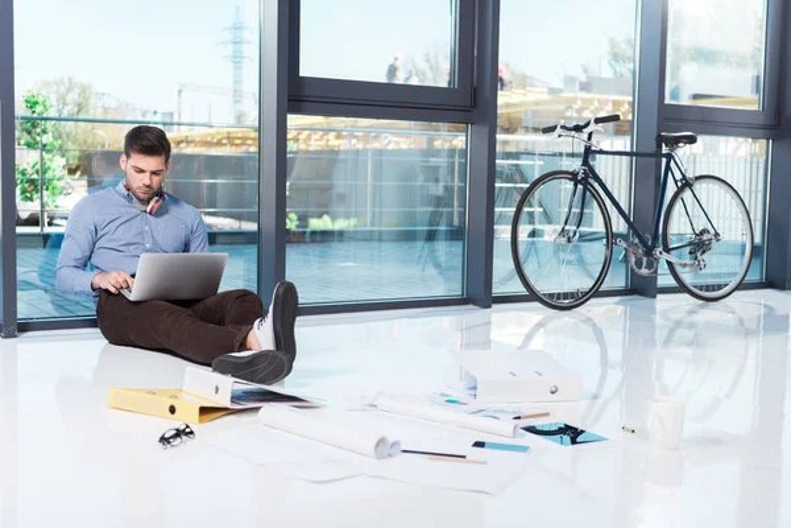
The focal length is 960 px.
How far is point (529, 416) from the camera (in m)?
2.299
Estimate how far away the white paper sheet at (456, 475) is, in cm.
184.5
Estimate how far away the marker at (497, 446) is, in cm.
203.5
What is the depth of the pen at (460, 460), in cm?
192.9
